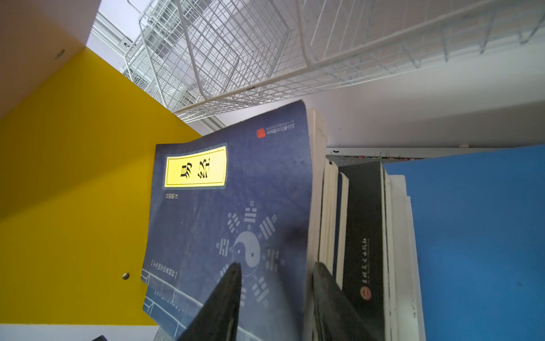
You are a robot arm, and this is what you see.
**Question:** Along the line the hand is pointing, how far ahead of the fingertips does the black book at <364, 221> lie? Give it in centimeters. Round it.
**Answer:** around 4 cm

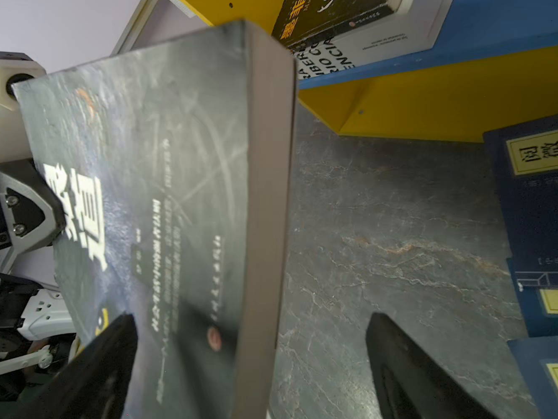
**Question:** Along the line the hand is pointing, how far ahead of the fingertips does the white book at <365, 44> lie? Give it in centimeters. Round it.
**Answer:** around 23 cm

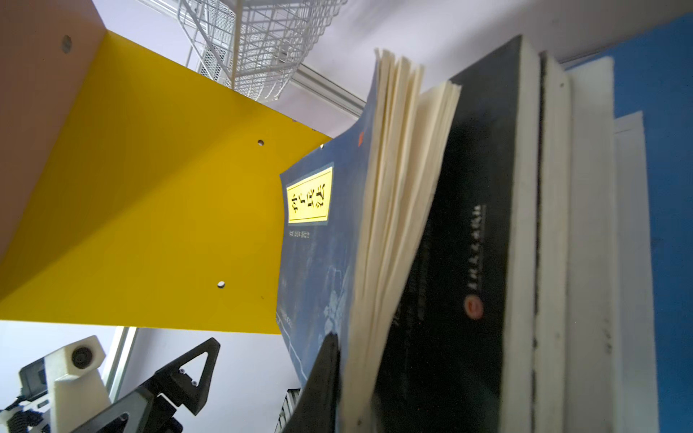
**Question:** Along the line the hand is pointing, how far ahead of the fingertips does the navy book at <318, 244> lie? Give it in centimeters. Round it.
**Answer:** around 7 cm

